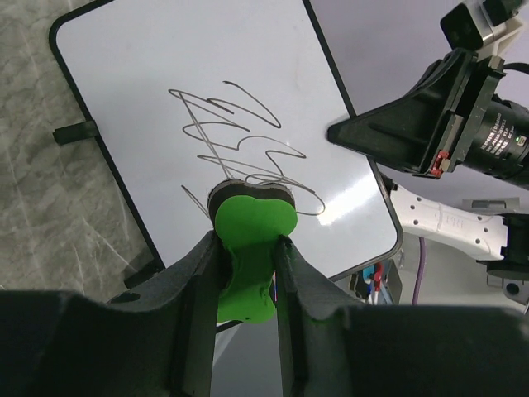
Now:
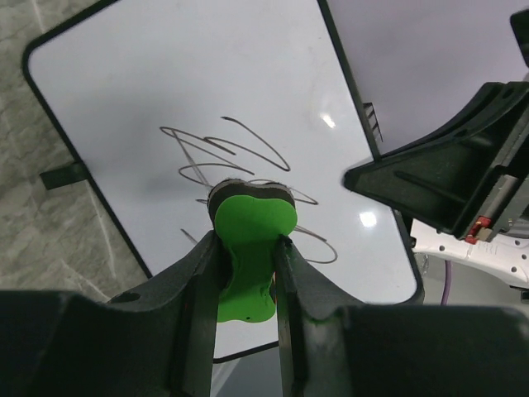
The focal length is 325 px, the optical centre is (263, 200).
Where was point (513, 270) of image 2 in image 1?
[477, 241]
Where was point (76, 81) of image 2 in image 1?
[103, 56]
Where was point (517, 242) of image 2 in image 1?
[479, 218]
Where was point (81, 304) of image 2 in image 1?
on the gripper
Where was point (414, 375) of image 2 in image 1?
on the gripper
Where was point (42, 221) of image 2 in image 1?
[67, 180]
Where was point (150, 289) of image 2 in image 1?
on the gripper
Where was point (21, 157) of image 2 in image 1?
[51, 121]
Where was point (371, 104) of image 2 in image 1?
hidden
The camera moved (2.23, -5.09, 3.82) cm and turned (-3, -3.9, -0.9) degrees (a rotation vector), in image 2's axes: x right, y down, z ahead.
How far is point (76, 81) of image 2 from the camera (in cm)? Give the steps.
In image 1: (103, 56)
Lens distortion: small
With the camera's turn undone = (103, 56) rotated by (3, 3.9, 0.9) degrees = (128, 38)
Shift in x = 128 - 76 = 52 px
Pixels from centre = 128 - 263 = -135 px
Depth = (focal length * move right - pixels from centre * move ahead) / shift = (325 * 2.23 - (-135) * 3.82) / 52 = (724.75 - (-515.7)) / 52 = 1240.45 / 52 = 23.9 cm
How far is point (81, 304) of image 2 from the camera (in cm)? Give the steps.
In image 1: it moves with the camera, so can't triangulate
Depth by eye: about 3.6 cm
